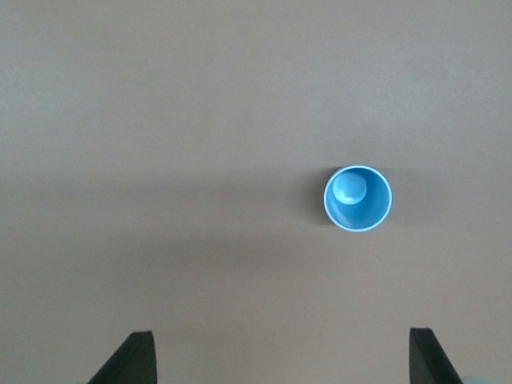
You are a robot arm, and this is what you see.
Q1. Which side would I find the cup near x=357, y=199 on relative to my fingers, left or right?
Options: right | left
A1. right

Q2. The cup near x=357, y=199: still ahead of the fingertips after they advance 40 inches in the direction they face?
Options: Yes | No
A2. No

